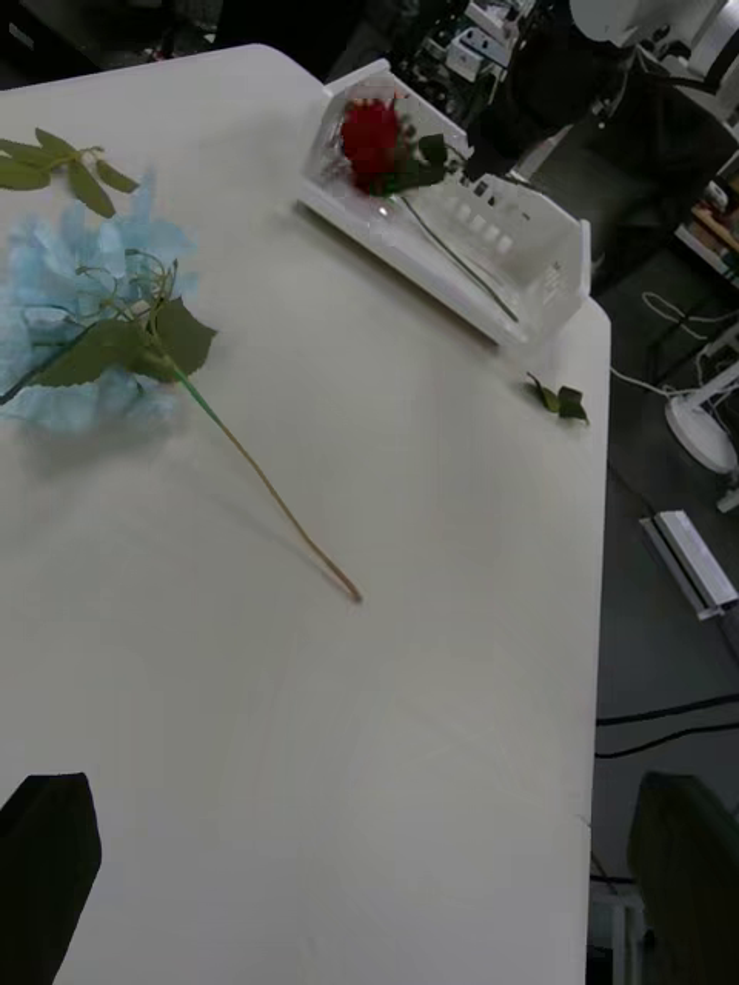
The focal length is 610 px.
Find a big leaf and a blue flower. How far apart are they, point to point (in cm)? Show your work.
Big leaf: pixel (100, 347), depth: about 37.3 cm
Blue flower: pixel (50, 288), depth: about 34.8 cm
Offset in the image plane: about 3.4 cm
Depth offset = 37.3 - 34.8 = 2.5 cm
Total distance = sqrt(offset in the image plane^2 + depth offset^2) = sqrt(3.4^2 + 2.5^2) = 4.2 cm
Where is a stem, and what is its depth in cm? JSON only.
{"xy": [196, 394], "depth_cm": 44.5}
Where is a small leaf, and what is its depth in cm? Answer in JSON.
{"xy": [83, 186], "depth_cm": 52.6}
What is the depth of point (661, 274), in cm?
446.0
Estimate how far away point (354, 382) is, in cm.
57.0
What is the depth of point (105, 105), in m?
0.620
